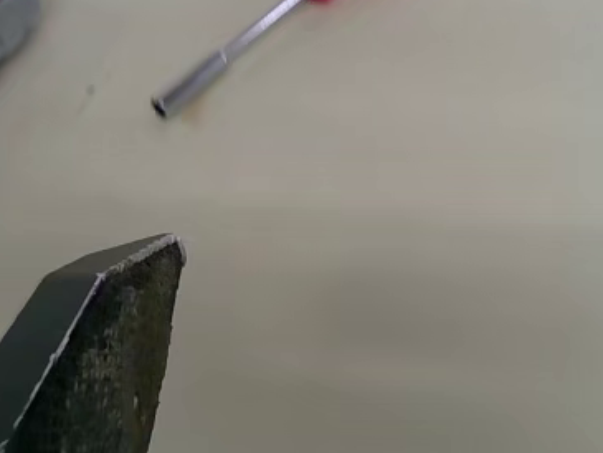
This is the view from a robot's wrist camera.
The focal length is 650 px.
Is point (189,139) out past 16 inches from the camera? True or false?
False
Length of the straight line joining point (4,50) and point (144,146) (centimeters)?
8.5 centimeters
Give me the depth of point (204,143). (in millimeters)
225 millimeters
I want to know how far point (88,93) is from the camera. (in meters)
0.249 meters
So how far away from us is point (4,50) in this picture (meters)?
0.264 meters
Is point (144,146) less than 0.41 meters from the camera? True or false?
True
